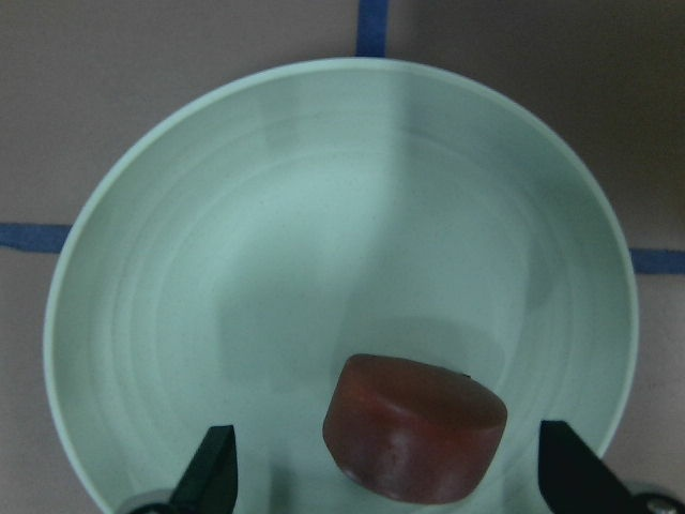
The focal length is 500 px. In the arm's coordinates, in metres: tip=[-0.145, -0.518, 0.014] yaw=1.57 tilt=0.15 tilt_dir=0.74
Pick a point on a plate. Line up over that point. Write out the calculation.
Plate: at (332, 209)
Where the gripper would land: (383, 437)
Error right in the picture ~ -0.012 m
Error up in the picture ~ 0.070 m
Picture right, in the arm's axes = (cos(yaw), sin(yaw)) = (cos(1.57), sin(1.57)) = (0.001, 1.000)
Picture up, in the arm's axes = (-sin(yaw), cos(yaw)) = (-1.000, 0.001)
Move = error right * picture right + error up * picture up = -0.012 * (0.001, 1.000) + 0.070 * (-1.000, 0.001) = (-0.070, -0.012) m
New position = tip + move = (-0.145, -0.518) + (-0.070, -0.012) = (-0.215, -0.530) m
Length of the move = sqrt((-0.070)**2 + (-0.012)**2) = 0.071 m
Lined up already (within 0.02 m)? 0.071 >= 0.02, so no
